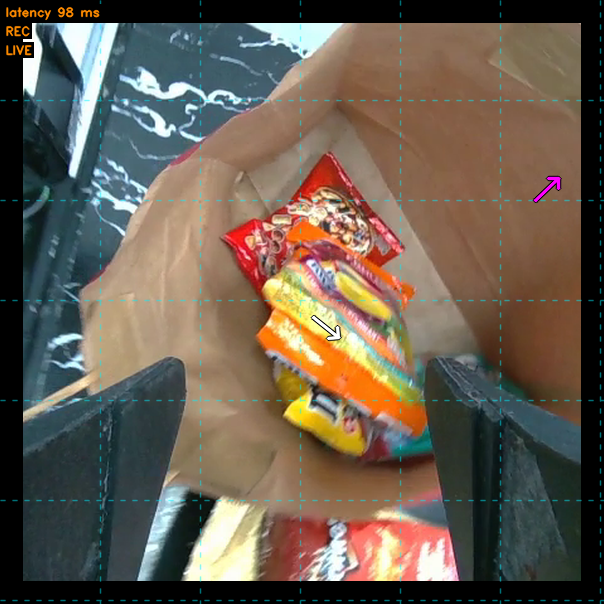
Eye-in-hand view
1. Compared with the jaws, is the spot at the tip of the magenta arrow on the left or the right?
right
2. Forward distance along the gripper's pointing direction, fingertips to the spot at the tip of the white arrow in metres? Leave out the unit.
0.114
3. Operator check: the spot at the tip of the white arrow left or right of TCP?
right
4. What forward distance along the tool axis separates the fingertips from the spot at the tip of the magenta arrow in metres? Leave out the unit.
0.166
